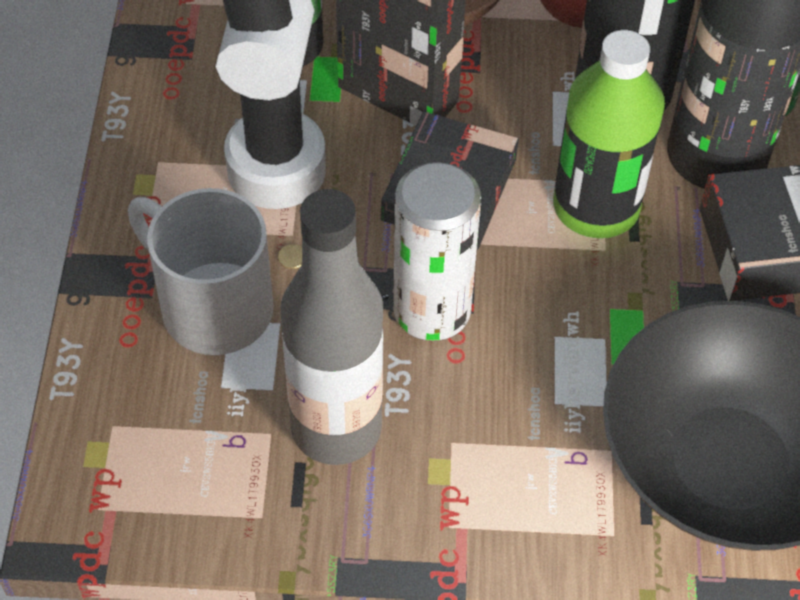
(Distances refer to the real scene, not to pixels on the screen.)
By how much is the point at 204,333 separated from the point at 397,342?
13.1 cm

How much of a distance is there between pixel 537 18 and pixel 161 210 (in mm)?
380

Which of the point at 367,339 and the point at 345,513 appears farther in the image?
the point at 345,513

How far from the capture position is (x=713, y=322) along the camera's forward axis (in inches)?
40.74

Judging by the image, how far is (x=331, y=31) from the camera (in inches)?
48.56

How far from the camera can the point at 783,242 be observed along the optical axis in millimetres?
1073

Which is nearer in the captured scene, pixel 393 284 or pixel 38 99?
pixel 393 284

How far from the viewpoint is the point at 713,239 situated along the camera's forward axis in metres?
1.112

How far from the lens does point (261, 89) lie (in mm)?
1034

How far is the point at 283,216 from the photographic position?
1131 millimetres

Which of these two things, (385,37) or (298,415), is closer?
(298,415)

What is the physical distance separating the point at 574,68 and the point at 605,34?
9.6 cm

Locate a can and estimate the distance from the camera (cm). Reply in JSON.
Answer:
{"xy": [435, 250], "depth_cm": 98.2}

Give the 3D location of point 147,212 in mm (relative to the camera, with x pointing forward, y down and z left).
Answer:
(1042, -58, 167)

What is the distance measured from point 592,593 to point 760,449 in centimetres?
15.3

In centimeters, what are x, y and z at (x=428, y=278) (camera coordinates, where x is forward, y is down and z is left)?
(100.8, -1.4, -1.8)

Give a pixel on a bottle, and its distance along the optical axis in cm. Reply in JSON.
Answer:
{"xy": [332, 337], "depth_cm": 89.9}

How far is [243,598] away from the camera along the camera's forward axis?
980 millimetres

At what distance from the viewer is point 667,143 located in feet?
3.836
